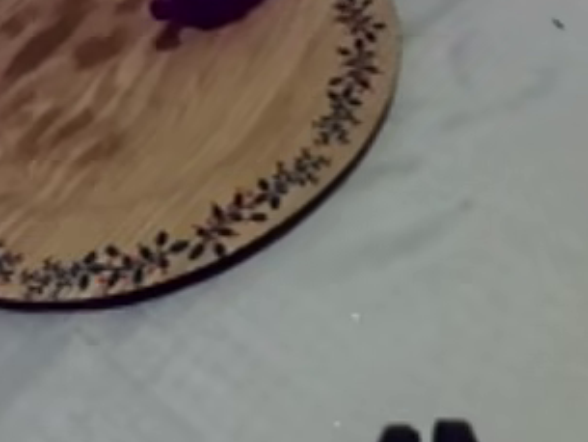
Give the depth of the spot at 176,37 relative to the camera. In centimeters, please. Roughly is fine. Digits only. 41
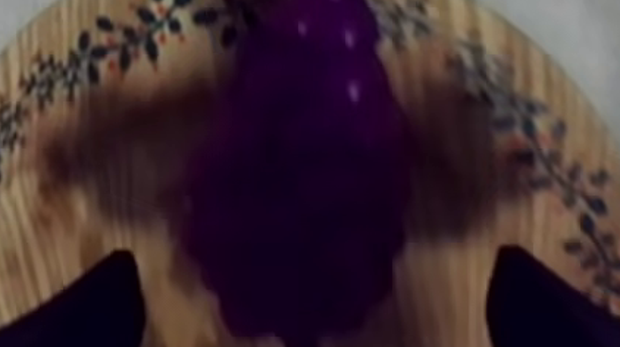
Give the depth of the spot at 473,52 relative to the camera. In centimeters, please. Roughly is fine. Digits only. 17
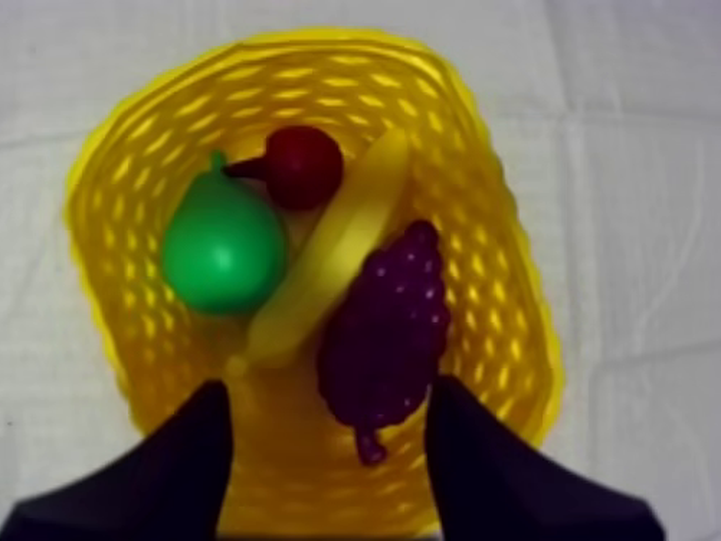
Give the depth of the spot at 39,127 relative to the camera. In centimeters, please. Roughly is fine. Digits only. 31
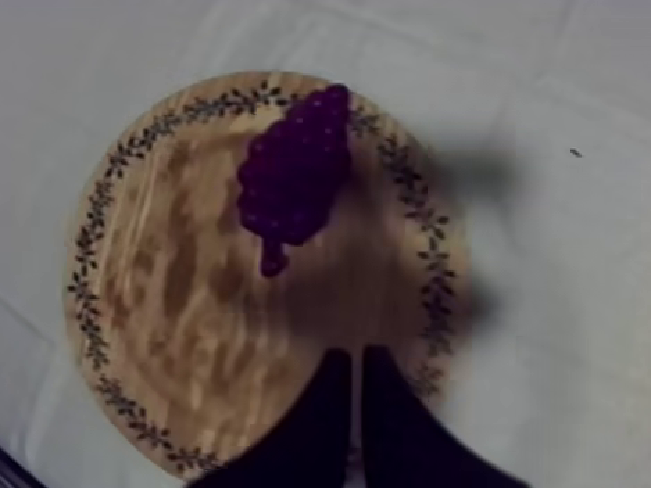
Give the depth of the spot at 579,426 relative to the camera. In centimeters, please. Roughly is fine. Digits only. 33
